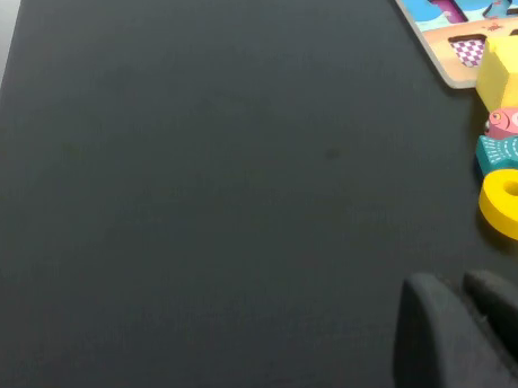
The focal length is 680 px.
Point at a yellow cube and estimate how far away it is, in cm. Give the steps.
Pixel: (515, 65)
Edges: (512, 36), (512, 106)
Apparent size = 106 - 36 = 70 px
Real size: about 4.2 cm
Distance from the camera = focal length * real size / apparent size = 680 * 4.2 / 70 = 40.8 cm
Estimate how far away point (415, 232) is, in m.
0.335
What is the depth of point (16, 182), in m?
0.387
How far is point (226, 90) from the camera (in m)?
0.435
